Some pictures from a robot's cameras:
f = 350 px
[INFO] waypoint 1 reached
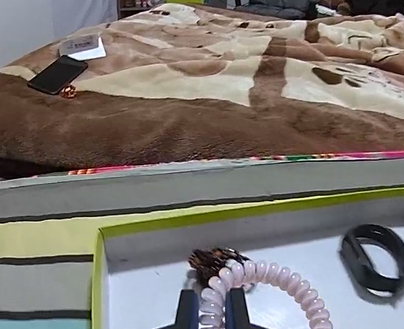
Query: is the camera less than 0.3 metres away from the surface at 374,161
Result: No.
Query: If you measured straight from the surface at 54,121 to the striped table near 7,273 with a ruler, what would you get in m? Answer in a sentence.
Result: They're about 0.397 metres apart.
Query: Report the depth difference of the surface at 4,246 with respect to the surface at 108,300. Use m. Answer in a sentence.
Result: The surface at 4,246 sits 0.038 metres further back.
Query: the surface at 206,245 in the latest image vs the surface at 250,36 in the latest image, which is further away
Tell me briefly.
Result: Looks like the surface at 250,36 in the latest image.
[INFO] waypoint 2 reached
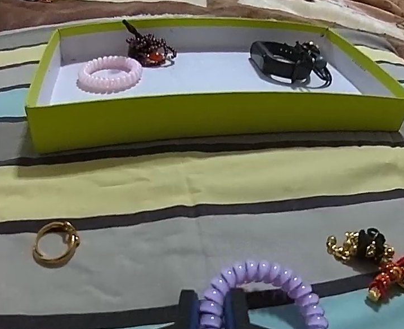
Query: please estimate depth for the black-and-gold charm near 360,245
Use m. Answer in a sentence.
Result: Its depth is about 0.153 metres.
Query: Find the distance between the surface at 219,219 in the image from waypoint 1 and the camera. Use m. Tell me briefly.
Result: Depth: 0.246 metres.
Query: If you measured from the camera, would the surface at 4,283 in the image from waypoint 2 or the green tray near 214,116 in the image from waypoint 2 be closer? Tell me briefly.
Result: The surface at 4,283 in the image from waypoint 2.
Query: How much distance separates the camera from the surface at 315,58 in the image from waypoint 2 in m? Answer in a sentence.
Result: I'd estimate 0.317 metres.
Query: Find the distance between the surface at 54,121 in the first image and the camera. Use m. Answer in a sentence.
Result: It's 0.573 metres away.
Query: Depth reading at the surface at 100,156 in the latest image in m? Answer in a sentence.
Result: It's about 0.198 metres away.
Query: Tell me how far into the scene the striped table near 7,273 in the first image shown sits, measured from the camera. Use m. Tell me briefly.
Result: Around 0.227 metres.
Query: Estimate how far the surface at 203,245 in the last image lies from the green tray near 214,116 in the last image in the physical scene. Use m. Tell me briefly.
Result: Estimated: 0.085 metres.
